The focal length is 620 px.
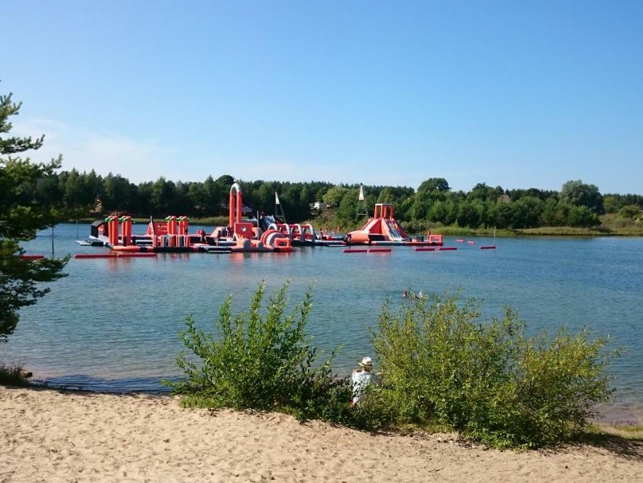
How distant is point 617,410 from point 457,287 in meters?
20.5

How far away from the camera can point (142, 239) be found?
163 feet

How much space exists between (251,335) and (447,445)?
303 centimetres

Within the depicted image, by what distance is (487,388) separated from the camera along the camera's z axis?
8.56 meters

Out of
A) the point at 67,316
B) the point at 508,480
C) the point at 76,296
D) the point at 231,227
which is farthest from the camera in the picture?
the point at 231,227

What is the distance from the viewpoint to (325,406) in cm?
865

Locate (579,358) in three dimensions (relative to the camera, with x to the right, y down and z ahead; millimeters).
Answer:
(3413, 1548, 8361)

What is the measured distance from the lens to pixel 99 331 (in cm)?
1707

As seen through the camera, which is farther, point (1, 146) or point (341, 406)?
point (1, 146)

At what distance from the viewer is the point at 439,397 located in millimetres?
8724

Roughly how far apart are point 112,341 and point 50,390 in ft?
19.5

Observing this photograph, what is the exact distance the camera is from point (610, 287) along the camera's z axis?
32961mm

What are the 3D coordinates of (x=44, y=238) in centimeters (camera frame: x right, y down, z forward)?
(-2904, -31, 6437)

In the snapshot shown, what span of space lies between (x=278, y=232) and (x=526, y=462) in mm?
45756

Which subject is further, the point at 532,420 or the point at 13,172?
the point at 13,172

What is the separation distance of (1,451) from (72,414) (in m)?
1.74

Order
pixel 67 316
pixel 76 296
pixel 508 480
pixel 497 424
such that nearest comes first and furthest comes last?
pixel 508 480 → pixel 497 424 → pixel 67 316 → pixel 76 296

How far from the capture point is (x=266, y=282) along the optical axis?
105 feet

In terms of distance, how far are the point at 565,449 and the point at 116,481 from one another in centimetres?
562

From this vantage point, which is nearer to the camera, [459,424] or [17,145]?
[459,424]

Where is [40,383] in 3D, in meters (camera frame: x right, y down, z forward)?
(-4.99, 2.52, 10.89)

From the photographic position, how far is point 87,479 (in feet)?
19.6

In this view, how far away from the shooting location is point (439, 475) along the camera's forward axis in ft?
22.7
